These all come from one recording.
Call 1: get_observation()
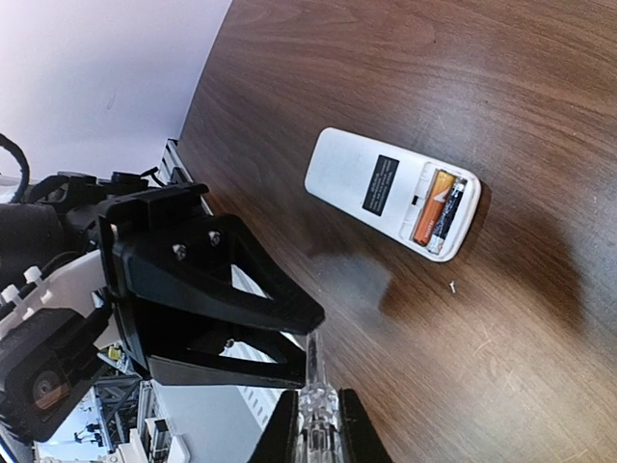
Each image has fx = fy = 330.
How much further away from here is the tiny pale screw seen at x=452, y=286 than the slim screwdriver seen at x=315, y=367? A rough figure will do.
Around 0.07m

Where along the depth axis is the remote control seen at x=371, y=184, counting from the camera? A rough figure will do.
Around 0.21m

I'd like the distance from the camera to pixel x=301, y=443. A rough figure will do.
Around 0.06m

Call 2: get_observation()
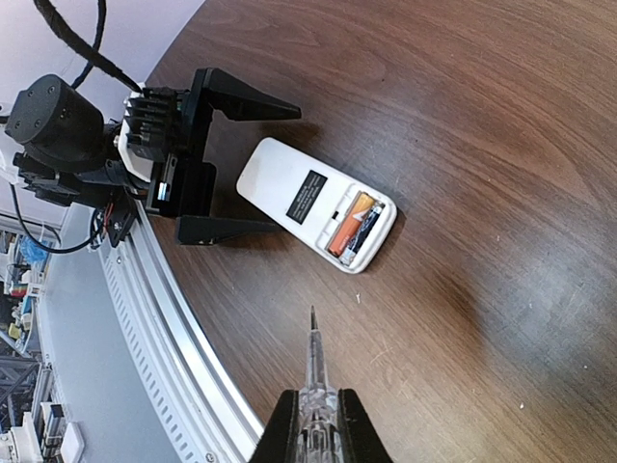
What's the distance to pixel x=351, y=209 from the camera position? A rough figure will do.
Around 0.21m

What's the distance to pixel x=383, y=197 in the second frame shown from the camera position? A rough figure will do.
Around 0.20m

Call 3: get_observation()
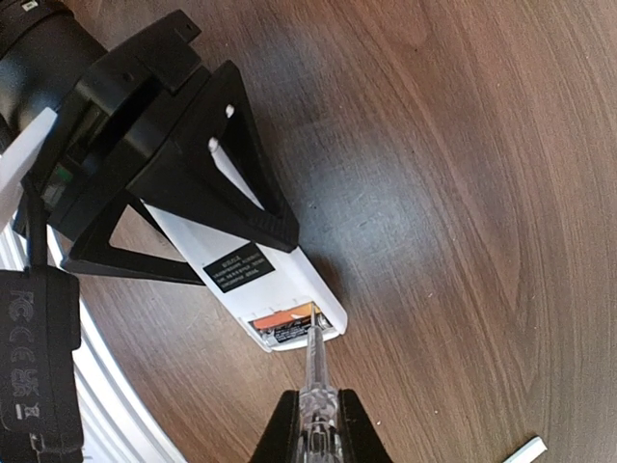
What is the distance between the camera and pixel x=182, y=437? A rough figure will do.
Around 0.20m

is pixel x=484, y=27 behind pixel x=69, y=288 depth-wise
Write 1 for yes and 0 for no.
1

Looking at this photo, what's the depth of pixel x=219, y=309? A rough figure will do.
Around 0.19m

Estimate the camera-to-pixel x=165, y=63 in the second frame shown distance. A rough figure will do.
Around 0.47m

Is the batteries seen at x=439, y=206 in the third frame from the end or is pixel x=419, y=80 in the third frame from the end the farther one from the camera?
Pixel x=419, y=80 in the third frame from the end

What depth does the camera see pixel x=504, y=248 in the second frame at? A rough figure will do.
Around 0.17m

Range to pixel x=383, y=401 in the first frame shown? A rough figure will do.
Around 0.21m

